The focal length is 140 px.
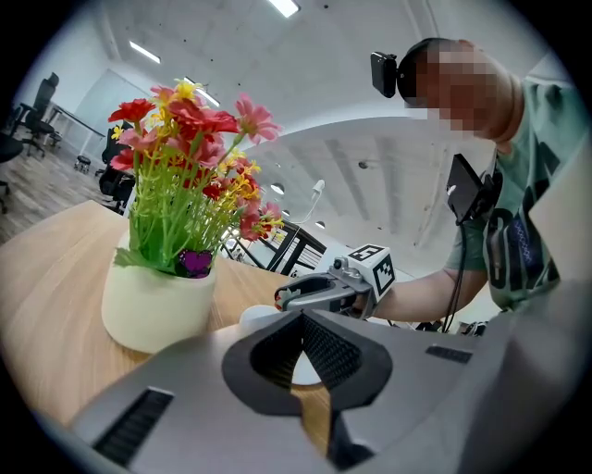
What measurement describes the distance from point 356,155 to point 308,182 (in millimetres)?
2998

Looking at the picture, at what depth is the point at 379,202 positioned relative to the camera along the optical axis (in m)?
4.39

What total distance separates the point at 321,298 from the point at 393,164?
3.79 m

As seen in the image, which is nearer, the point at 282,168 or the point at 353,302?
the point at 353,302

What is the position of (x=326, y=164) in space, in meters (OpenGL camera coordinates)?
(0.978, 2.460, -4.204)

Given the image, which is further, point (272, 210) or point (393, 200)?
point (393, 200)

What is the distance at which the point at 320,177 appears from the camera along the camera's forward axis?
5154mm

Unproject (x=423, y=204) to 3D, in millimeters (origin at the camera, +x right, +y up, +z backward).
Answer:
(3449, 961, -2993)

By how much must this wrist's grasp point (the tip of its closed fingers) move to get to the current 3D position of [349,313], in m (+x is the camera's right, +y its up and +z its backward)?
(0.079, -0.071, -0.100)

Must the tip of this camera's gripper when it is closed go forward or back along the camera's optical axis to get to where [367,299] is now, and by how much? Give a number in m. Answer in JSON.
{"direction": "forward", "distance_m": 0.081}

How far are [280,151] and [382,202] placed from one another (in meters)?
4.06

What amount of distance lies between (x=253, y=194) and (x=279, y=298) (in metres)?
0.14

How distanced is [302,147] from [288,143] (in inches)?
100.85

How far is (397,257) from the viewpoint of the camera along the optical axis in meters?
5.25

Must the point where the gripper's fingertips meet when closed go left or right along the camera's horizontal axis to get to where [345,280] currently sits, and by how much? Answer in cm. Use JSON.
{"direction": "right", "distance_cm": 7.3}

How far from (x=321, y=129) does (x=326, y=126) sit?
0.309ft

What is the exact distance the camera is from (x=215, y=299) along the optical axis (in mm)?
195

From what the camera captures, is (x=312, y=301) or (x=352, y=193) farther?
(x=352, y=193)

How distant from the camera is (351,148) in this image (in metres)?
3.02

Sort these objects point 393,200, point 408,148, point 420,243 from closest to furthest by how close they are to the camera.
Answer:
point 408,148, point 393,200, point 420,243

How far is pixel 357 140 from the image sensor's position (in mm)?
2679

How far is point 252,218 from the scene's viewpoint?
132mm

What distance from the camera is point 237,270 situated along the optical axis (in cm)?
35.2

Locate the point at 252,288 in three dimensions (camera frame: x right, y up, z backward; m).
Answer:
(-0.106, -0.116, -0.309)

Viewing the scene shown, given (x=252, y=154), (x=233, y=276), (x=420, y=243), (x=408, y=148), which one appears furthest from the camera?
(x=420, y=243)

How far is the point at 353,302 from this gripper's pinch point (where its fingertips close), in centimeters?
12.8

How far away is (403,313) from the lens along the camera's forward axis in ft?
0.73
